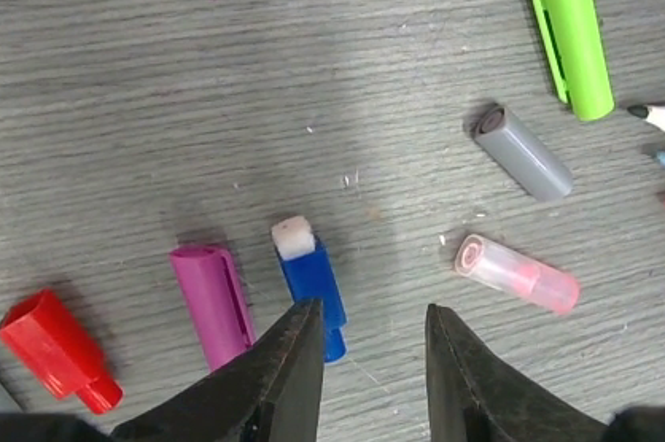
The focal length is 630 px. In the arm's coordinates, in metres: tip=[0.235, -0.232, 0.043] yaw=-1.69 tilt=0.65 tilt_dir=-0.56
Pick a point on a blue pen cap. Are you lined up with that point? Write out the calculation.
Blue pen cap: at (311, 280)
Where the gripper would land, going straight down: (340, 274)
Error right in the picture ≈ -0.012 m
Error up in the picture ≈ 0.004 m
Picture right, in the arm's axes = (cos(yaw), sin(yaw)) = (cos(-1.69), sin(-1.69)) = (-0.119, -0.993)
Picture up, in the arm's axes = (-sin(yaw), cos(yaw)) = (0.993, -0.119)
Move = error right × picture right + error up × picture up = -0.012 × (-0.119, -0.993) + 0.004 × (0.993, -0.119) = (0.005, 0.011) m
Target = tip + move = (0.235, -0.232) + (0.005, 0.011) = (0.240, -0.221) m
Length of the move = √(0.005² + 0.011²) = 0.012 m
Lined up (within 0.02 m)? 0.012 < 0.02, so yes
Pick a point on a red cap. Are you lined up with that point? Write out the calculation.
Red cap: at (38, 329)
Where the gripper would land, going straight down: (340, 274)
Error right in the picture ≈ -0.076 m
Error up in the picture ≈ -0.002 m
Picture right, in the arm's axes = (cos(yaw), sin(yaw)) = (cos(-1.69), sin(-1.69)) = (-0.119, -0.993)
Picture up, in the arm's axes = (-sin(yaw), cos(yaw)) = (0.993, -0.119)
Move = error right × picture right + error up × picture up = -0.076 × (-0.119, -0.993) + (-0.002) × (0.993, -0.119) = (0.007, 0.076) m
Target = tip + move = (0.235, -0.232) + (0.007, 0.076) = (0.242, -0.156) m
Length of the move = √(0.007² + 0.076²) = 0.076 m
Lined up (within 0.02 m)? 0.076 ≥ 0.02, so no
